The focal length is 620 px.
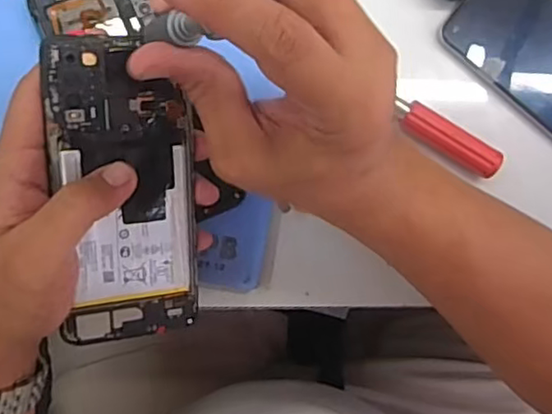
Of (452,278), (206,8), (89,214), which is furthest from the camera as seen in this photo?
(452,278)

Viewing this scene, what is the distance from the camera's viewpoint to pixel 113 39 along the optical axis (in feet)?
0.997

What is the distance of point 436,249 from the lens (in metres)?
0.308

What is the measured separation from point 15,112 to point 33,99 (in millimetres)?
10

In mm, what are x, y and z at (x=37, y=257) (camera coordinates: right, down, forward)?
(-106, 22, 274)

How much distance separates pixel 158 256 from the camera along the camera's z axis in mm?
331

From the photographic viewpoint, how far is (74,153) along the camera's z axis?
0.304 m

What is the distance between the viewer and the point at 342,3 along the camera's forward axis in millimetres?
233

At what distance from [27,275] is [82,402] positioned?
1.002 ft

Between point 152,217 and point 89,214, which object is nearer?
point 89,214

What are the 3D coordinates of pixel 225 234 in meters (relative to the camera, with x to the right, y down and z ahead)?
(-0.030, 0.016, 0.371)

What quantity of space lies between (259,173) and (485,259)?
13.2 centimetres

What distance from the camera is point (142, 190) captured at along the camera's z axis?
1.053 ft

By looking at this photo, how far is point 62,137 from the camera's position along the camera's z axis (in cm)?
30.2

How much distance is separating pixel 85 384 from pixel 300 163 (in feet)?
1.244

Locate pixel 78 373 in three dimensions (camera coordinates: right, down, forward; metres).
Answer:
(-0.173, 0.145, 0.546)

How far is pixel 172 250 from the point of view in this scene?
33.4cm

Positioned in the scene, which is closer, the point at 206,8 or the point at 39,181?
the point at 206,8

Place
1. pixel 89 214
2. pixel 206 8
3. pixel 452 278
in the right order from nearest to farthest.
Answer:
pixel 206 8, pixel 89 214, pixel 452 278

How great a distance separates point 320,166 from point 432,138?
0.504ft

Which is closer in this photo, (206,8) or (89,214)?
(206,8)

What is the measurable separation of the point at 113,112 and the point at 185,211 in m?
0.065

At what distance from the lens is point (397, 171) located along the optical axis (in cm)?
29.5
